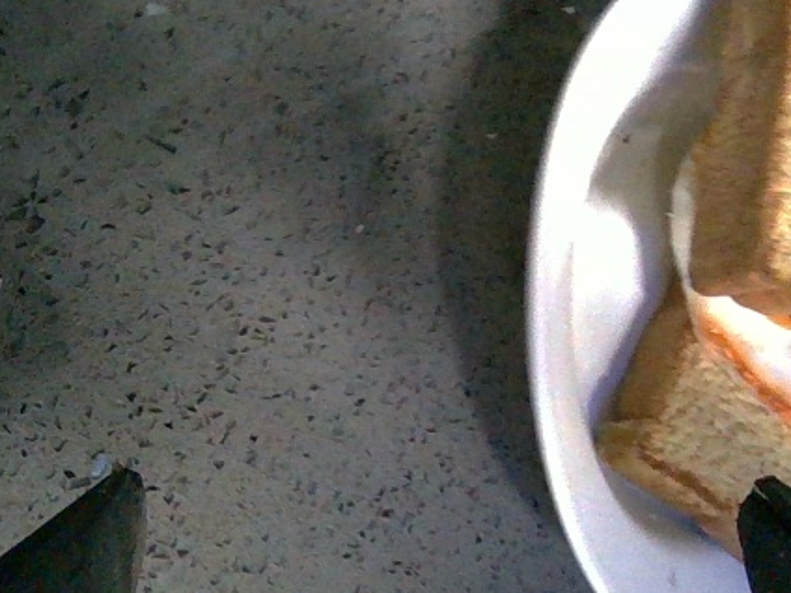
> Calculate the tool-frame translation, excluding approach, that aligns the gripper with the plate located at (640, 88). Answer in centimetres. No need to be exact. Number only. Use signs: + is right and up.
6, 3
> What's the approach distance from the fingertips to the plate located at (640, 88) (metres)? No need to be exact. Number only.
0.13
